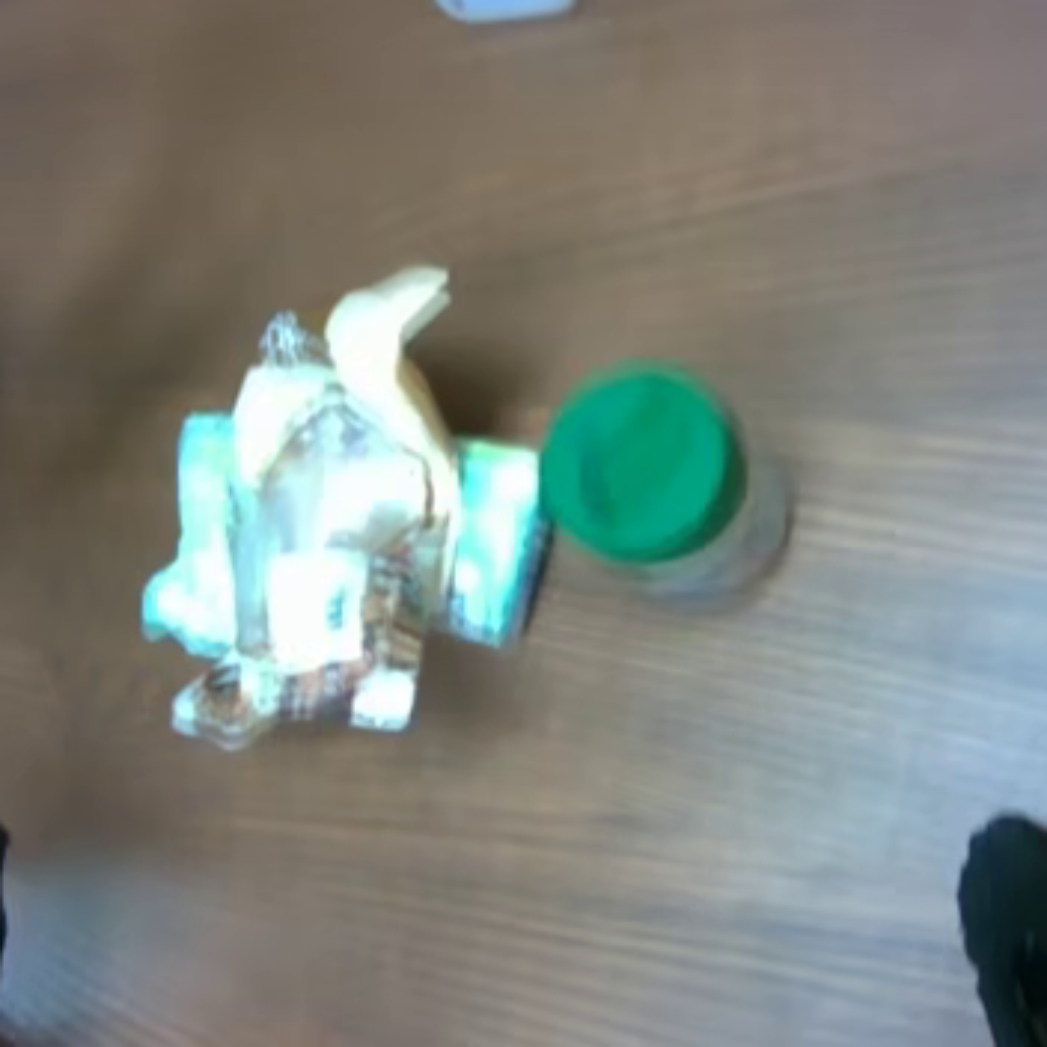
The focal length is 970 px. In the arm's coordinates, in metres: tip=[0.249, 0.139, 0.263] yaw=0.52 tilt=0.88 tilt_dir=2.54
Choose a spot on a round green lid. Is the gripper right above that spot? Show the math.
Round green lid: at (643, 465)
Where the gripper would land: (884, 851)
Gap right in the image ≈ -0.050 m
Gap up in the image ≈ 0.118 m
Image right, in the arm's axes = (cos(yaw), sin(yaw)) = (cos(0.52), sin(0.52)) = (0.868, 0.497)
Image up, in the arm's axes = (-sin(yaw), cos(yaw)) = (-0.497, 0.868)
Move = gap right · image right + gap up · image up = -0.050 · (0.868, 0.497) + 0.118 · (-0.497, 0.868) = (-0.102, 0.078) m
New position = tip + move = (0.249, 0.139) + (-0.102, 0.078) = (0.147, 0.217) m
Length of the move = √((-0.102)² + 0.078²) = 0.128 m
Lined up (within 0.02 m)? 0.128 ≥ 0.02, so no
